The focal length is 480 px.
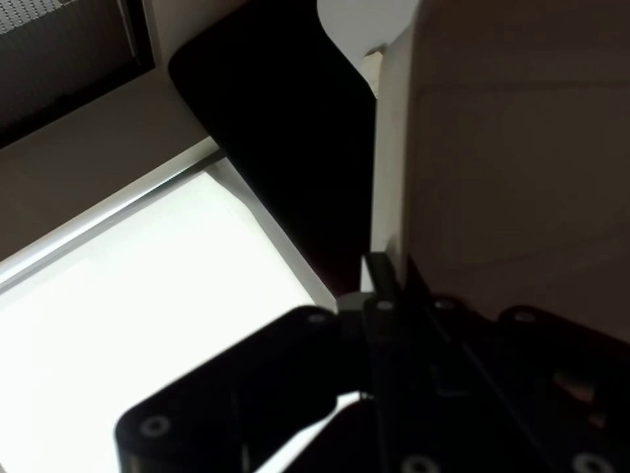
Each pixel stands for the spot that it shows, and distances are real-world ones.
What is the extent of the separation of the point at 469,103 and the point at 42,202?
1.19 metres

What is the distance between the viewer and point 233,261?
128.7 centimetres

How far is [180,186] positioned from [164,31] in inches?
15.72

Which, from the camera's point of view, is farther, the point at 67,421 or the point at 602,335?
the point at 67,421

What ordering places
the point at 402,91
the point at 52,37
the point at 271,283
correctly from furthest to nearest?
the point at 271,283 > the point at 52,37 > the point at 402,91

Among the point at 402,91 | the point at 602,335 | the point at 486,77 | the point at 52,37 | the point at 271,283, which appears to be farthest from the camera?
the point at 271,283

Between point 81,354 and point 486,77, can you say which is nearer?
point 486,77

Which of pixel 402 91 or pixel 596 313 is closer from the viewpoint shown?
pixel 402 91

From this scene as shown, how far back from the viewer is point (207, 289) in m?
1.25

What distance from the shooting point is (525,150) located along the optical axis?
0.22 metres

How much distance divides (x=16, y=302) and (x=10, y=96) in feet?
1.60

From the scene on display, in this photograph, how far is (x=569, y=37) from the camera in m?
0.20

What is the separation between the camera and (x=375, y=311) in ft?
0.41

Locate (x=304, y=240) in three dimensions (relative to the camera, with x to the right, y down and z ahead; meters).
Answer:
(-0.029, 0.010, 1.252)

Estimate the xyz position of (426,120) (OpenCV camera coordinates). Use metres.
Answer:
(0.045, -0.047, 0.198)

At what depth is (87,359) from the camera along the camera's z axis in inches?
45.15

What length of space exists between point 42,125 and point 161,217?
1.232 feet

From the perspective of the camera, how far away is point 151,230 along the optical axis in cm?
125.8

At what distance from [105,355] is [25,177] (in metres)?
0.48

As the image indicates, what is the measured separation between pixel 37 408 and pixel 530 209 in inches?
47.93

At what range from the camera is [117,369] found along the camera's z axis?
1.16m

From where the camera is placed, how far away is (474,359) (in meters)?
0.10

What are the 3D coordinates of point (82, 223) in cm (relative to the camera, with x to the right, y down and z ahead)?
(-58.2, -3.2, 118.3)
